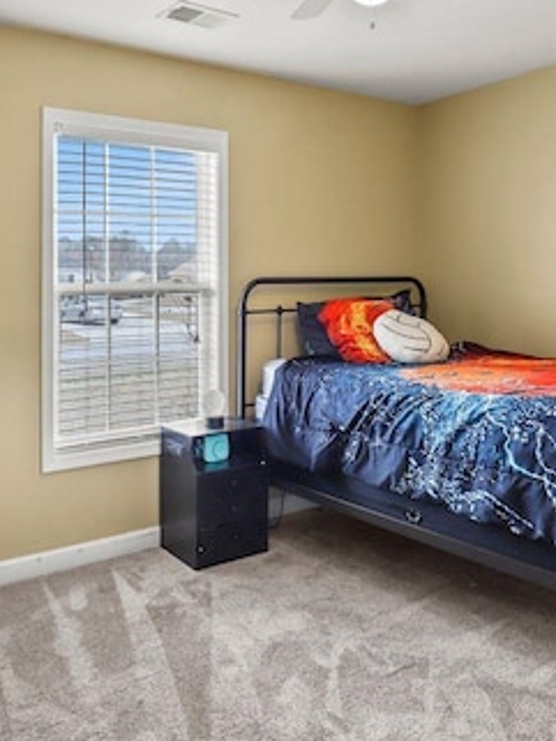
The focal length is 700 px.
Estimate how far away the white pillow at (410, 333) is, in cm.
357.0
